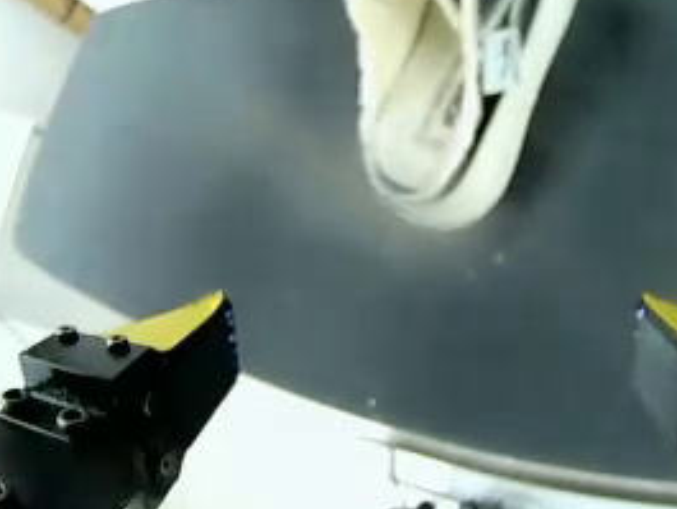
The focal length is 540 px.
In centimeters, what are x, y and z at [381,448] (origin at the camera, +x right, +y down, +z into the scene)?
(7.0, 38.6, 102.1)

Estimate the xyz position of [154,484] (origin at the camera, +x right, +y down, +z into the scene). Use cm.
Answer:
(-3.4, 4.2, 8.7)

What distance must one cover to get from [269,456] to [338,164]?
1051mm

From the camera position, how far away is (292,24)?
44.4 cm

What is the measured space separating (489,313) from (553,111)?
0.128 metres

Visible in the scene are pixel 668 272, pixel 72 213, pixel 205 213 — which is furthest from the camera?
pixel 72 213

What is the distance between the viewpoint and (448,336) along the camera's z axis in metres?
0.311

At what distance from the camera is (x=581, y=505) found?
0.797 metres

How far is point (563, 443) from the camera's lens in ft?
0.864

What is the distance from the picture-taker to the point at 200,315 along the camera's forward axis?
0.337 ft

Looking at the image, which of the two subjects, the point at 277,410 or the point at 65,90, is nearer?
the point at 65,90

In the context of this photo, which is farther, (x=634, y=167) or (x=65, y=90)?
(x=65, y=90)

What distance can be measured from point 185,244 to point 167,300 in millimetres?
51

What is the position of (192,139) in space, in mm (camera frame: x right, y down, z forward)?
(-136, -100, 480)

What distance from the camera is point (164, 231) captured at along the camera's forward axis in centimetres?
47.5

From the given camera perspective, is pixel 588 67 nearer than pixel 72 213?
Yes

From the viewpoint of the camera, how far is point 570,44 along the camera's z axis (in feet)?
0.985

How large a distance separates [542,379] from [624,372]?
45 millimetres

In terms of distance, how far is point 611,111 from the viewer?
10.98 inches

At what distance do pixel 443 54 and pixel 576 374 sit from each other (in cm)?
20.5

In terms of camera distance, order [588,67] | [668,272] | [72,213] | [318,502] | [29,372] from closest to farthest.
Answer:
[29,372]
[668,272]
[588,67]
[72,213]
[318,502]

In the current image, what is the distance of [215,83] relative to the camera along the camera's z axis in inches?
18.98

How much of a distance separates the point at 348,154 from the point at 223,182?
123 millimetres
